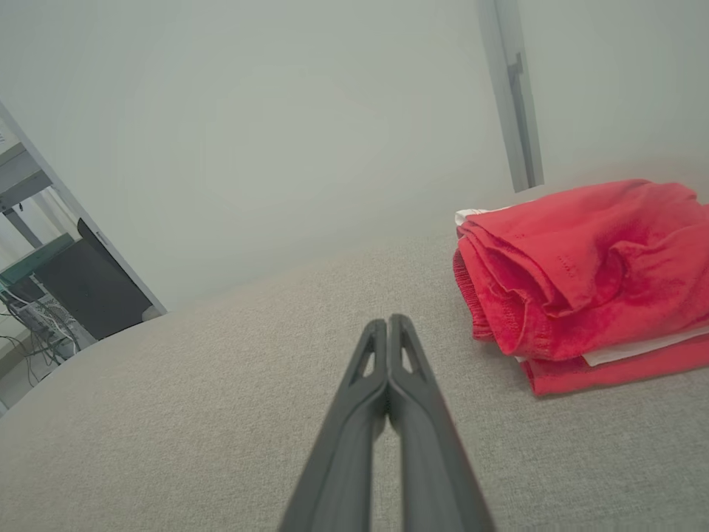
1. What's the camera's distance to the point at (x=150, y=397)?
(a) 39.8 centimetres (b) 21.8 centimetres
(a)
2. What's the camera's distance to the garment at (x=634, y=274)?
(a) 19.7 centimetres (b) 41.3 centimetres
(a)
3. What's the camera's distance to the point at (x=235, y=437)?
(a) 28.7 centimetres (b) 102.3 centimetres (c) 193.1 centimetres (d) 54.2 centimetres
(a)
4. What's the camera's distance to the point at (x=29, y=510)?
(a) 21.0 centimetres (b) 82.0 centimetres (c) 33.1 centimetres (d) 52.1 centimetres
(c)
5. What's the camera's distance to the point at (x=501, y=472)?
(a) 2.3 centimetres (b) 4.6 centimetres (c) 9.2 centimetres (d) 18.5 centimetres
(d)
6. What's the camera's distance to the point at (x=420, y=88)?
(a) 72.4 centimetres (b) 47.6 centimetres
(a)
